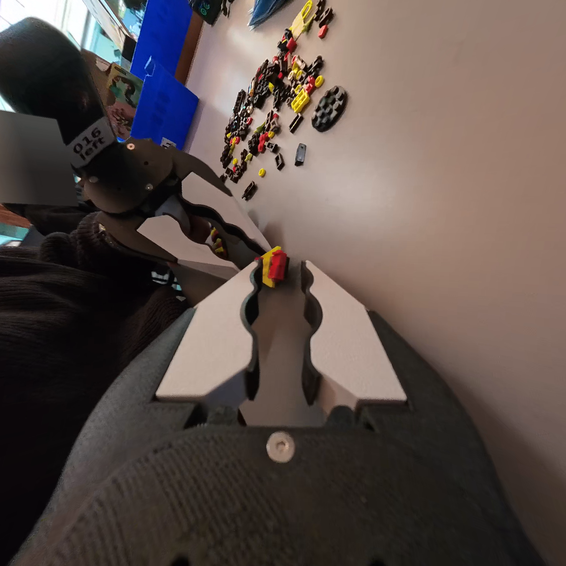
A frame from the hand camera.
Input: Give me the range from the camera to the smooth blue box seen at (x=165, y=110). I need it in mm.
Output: About 514 millimetres from the camera.
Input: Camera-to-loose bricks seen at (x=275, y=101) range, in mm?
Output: Approximately 250 millimetres.
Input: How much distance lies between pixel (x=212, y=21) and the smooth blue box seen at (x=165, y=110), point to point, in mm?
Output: The distance is about 273 millimetres.
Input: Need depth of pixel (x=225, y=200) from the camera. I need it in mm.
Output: 197 millimetres from the camera.
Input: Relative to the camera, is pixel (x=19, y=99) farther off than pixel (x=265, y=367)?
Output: No.
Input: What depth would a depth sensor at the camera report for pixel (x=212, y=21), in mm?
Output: 569 millimetres or so.
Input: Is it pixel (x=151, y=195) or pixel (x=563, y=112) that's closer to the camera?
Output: Pixel (x=563, y=112) is in front.
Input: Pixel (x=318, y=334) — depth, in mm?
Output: The depth is 83 millimetres.
